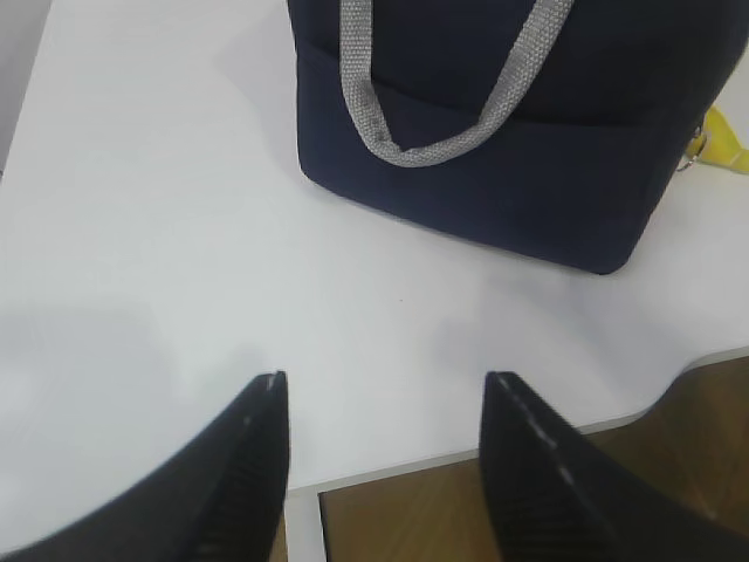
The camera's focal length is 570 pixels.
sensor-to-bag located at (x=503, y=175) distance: 29.6 centimetres
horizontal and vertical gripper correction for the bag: Right 6.2 centimetres and up 1.2 centimetres
